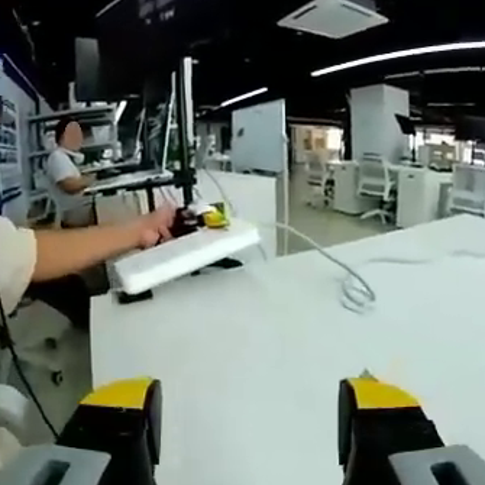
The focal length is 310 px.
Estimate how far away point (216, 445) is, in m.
0.194
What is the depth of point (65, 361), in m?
1.328
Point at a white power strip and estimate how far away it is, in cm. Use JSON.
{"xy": [181, 256], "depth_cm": 44.3}
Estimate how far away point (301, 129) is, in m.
5.375
